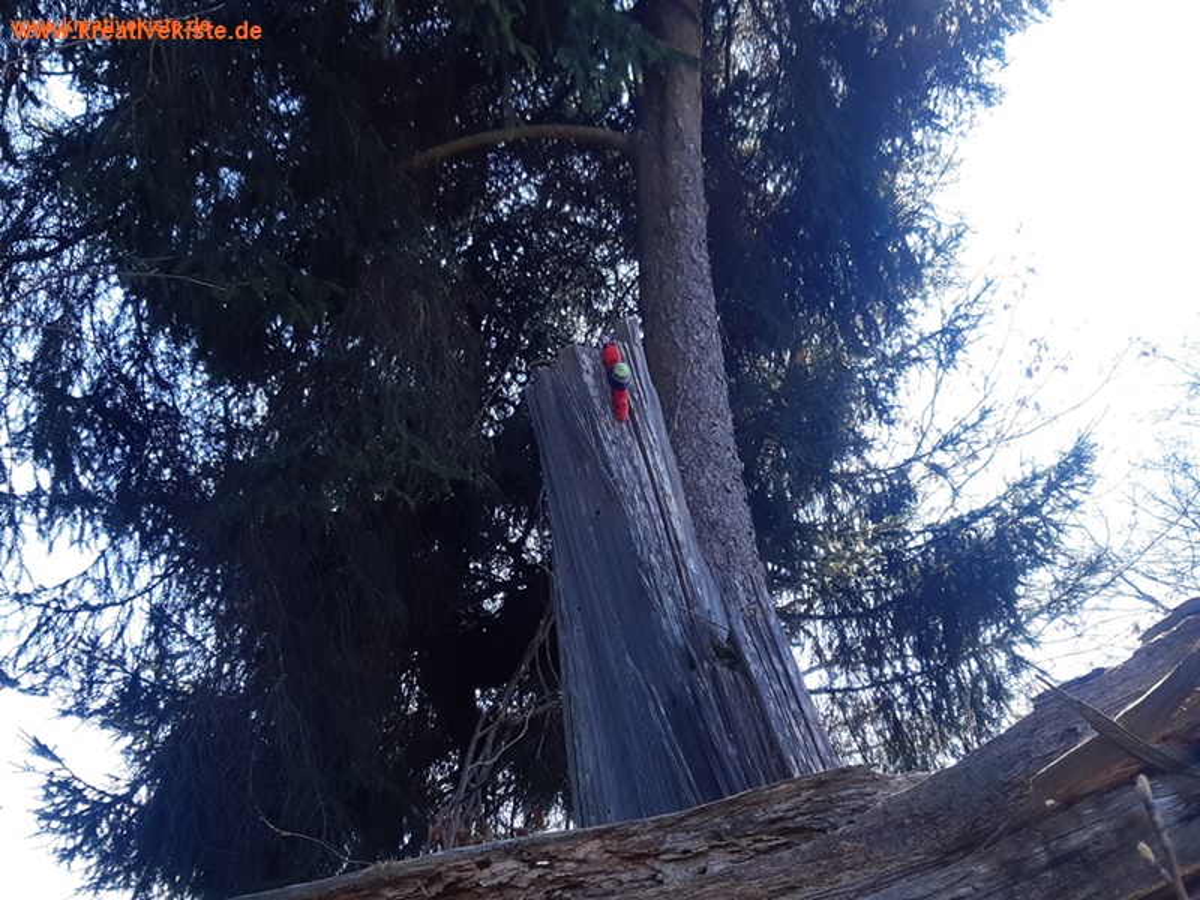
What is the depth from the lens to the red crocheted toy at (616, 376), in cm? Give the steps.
Opposite edges: (610, 340), (628, 420)
Real span parallel to the image plane ≈ 37.8 cm
Span in the image = sqrt((628 - 610)^2 + (420 - 340)^2) = 82 px
Focal length ≈ 1100 px
Distance from the camera = focal length * real span / span in the image = 1100 * 37.8 / 82 = 507.1 cm
